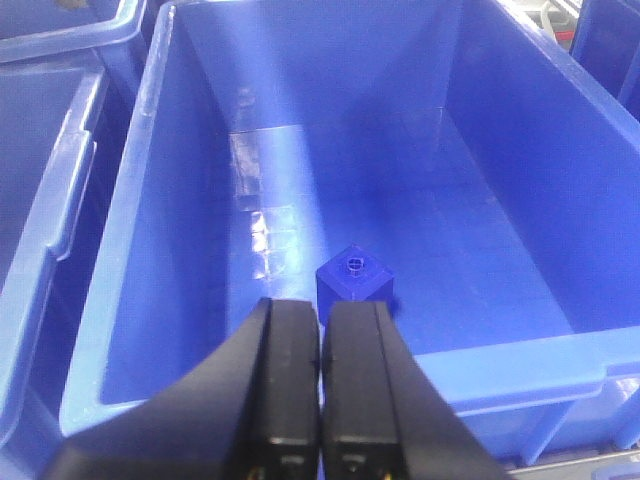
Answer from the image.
Question: closer to camera: the spot at (638, 322) or the spot at (89, 315)? Reply in plain English.
Answer: Should be the spot at (89, 315).

Question: At what distance from the camera does the spot at (201, 243) appear? Reply in plain English.
Answer: I'd estimate 46.7cm.

Question: The spot at (288, 137) and the spot at (214, 307): which one is nearer to the camera? Reply in plain English.
Answer: That's the spot at (214, 307).

Question: Please tell me the depth of the spot at (451, 51) as seen from the camera. Reply in plain English.
Answer: 59.4cm.

Question: The spot at (201, 243) to the spot at (638, 322), how far? Reply in plain English.
Answer: I get 35.1cm.

Question: Work out how far the spot at (302, 281) is from the camera's viewpoint. Reply in plain English.
Answer: That's 46.1cm.

Question: Straight-line distance, the spot at (288, 137) to the spot at (302, 281)? Reply in plain English.
Answer: About 23.3cm apart.

